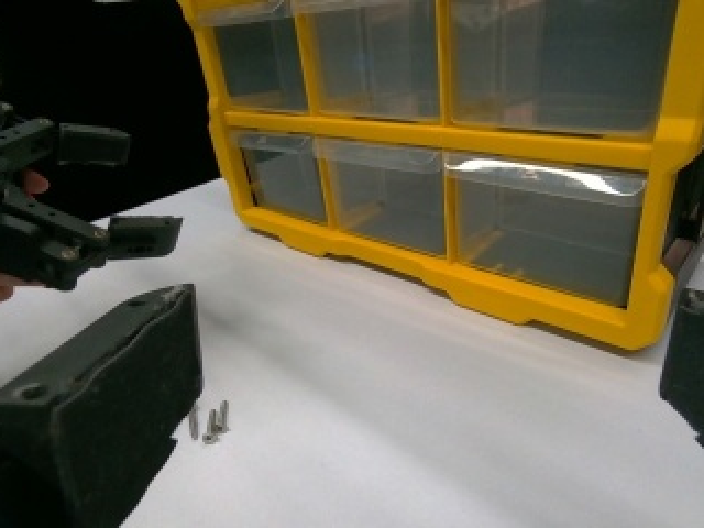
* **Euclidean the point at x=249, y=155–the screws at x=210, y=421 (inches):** 10.7
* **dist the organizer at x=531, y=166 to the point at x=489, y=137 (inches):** 1.2
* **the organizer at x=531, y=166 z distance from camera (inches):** 9.9
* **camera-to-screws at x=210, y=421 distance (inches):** 10.5
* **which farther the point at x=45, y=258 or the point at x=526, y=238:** point at x=526, y=238
